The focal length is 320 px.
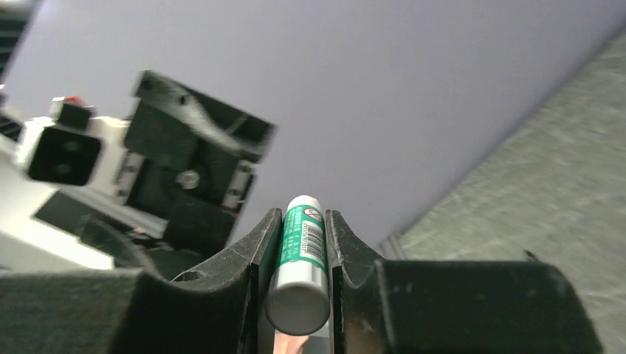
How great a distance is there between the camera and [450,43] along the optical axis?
63.2cm

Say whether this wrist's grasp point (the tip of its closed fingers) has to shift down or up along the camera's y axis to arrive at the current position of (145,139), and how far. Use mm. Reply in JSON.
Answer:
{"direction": "up", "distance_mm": 45}

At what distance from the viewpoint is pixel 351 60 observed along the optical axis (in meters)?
0.63

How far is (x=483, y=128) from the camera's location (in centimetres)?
71.7

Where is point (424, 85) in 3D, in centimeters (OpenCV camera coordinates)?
(22.1, -18.7, 66.5)

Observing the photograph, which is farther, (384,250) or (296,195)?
(384,250)

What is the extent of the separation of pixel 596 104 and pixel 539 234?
0.28 m

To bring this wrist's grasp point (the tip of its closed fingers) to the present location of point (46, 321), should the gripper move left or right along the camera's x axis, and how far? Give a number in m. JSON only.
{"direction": "left", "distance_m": 0.020}

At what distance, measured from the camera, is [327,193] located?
2.512 feet

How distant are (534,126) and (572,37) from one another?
0.19 meters

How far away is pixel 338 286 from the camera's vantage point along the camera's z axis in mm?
74

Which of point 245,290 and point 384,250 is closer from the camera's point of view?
point 245,290

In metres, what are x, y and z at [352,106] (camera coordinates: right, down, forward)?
(0.071, -0.146, 0.676)

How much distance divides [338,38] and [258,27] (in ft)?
0.50

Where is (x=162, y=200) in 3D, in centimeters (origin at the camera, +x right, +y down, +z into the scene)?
(-12.2, 2.0, 25.0)

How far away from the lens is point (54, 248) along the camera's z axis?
2.62 metres

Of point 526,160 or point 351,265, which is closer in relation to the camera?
point 351,265

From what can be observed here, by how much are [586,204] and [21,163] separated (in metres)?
0.70

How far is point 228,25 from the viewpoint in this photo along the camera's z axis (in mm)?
597

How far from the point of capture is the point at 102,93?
2.117ft

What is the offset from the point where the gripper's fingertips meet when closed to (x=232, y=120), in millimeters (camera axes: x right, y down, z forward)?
(-58, -59, 86)

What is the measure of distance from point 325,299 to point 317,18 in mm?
601

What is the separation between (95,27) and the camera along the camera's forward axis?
0.59 m

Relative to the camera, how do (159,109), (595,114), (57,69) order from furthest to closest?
(57,69), (595,114), (159,109)

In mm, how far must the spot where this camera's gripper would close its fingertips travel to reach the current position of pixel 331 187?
611

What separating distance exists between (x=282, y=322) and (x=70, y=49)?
0.75 metres

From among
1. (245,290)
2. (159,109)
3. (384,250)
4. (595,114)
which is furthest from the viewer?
(384,250)
